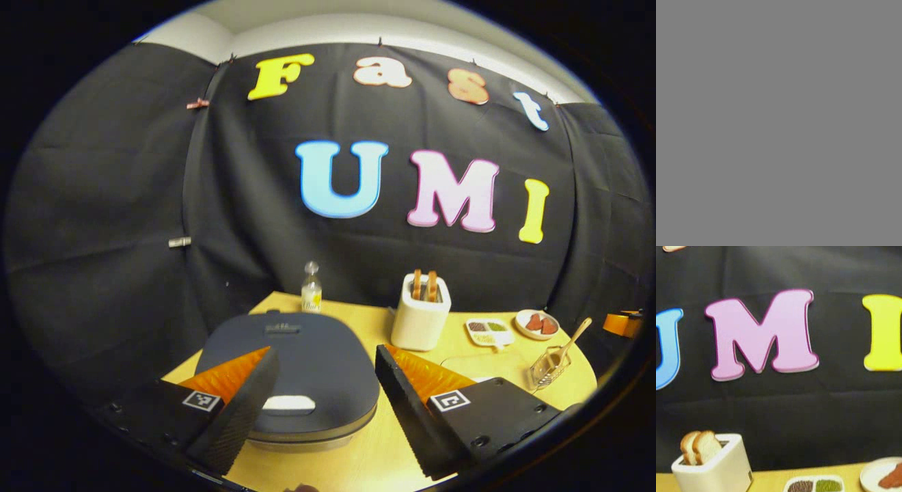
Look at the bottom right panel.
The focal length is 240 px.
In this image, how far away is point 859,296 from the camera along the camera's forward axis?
77.1 cm

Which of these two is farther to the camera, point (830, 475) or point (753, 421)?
point (753, 421)

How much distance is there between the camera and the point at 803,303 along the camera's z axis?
2.545ft

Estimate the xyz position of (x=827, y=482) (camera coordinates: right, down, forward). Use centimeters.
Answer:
(12.0, 33.6, 55.1)

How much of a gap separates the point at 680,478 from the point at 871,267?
95.4 centimetres

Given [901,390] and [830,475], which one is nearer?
[830,475]

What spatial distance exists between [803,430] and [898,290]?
677 mm

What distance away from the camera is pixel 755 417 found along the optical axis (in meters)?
0.782

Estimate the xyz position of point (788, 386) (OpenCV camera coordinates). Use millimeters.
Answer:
(31, 63, 777)

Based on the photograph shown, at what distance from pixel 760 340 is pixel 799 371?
6.86 inches

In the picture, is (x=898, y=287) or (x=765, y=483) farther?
(x=898, y=287)

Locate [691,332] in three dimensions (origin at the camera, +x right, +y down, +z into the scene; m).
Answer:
(-0.307, -0.157, 0.792)

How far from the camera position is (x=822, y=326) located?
0.774 meters

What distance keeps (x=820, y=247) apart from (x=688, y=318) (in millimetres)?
540

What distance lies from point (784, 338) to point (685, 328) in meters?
0.357

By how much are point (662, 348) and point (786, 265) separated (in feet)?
1.759

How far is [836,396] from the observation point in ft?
2.525

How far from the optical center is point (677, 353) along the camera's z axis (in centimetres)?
79.5

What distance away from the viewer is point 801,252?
78.1cm

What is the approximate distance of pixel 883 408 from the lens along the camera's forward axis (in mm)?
763

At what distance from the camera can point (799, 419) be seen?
775 mm
